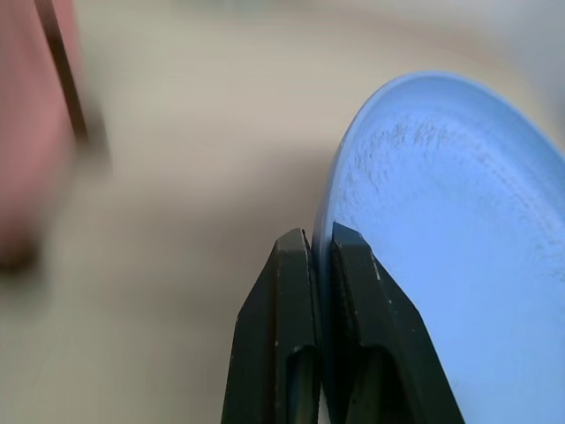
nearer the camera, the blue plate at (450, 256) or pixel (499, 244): blue plate at (450, 256)
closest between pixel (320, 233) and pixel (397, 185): pixel (320, 233)
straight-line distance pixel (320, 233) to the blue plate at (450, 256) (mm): 87
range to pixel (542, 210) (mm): 191
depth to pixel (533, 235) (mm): 183
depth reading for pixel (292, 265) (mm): 74
